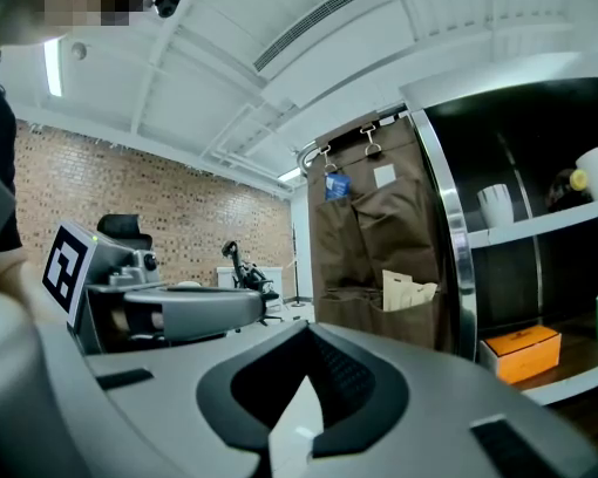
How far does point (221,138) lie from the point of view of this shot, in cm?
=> 219.9 cm
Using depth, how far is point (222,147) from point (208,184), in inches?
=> 25.0 in
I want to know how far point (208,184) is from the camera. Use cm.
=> 262.6 cm
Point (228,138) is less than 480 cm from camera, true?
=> yes
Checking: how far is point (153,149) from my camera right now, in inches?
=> 76.7 in
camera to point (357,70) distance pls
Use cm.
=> 131.4 cm
